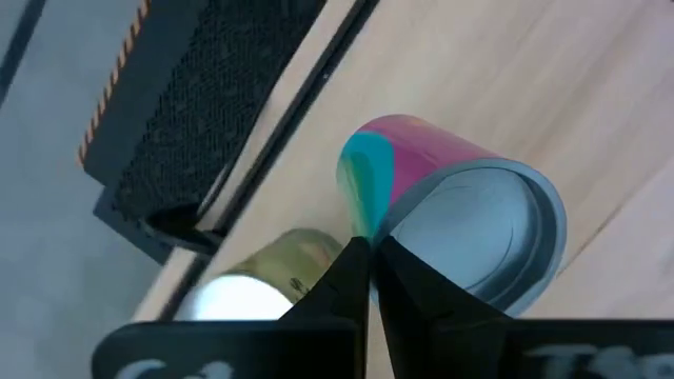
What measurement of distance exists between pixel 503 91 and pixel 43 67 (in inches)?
69.89

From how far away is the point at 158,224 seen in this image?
278 mm

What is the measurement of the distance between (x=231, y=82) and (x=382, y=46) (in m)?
0.421

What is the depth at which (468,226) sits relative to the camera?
125mm

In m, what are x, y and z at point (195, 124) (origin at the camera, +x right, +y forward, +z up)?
(-0.253, 0.594, 0.120)

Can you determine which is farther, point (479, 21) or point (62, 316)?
point (62, 316)

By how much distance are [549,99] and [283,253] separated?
183mm

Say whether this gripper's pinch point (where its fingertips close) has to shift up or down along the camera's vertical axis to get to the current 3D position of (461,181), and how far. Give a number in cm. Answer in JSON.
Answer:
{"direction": "up", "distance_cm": 2.3}

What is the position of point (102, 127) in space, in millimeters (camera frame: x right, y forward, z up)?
(-897, 1276, 247)

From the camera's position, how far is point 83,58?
1309 mm

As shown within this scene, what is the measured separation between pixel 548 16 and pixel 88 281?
5.798 ft

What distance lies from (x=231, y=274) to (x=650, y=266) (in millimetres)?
292

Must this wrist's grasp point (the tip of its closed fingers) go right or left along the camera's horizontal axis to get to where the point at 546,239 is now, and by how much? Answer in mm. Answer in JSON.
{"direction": "right", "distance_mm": 63}

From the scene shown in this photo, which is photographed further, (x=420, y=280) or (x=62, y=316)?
(x=62, y=316)

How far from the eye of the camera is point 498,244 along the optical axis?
0.413 ft

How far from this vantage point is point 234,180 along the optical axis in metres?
0.273

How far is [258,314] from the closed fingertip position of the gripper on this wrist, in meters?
0.067

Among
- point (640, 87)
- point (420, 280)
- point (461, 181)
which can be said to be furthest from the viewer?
point (640, 87)

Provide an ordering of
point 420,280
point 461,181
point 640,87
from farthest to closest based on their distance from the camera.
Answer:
point 640,87, point 461,181, point 420,280

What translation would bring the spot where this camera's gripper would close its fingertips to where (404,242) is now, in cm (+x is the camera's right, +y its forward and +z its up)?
(1.3, 1.4, 0.1)

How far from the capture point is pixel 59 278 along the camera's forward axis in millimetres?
1452

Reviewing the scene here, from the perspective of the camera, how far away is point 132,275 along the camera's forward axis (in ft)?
4.514

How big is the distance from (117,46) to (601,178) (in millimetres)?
1561

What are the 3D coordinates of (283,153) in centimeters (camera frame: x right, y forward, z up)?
(-4.0, 24.0, 2.8)

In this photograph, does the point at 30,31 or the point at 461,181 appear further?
the point at 30,31

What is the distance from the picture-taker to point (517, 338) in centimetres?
3.5

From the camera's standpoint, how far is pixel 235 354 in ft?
0.117
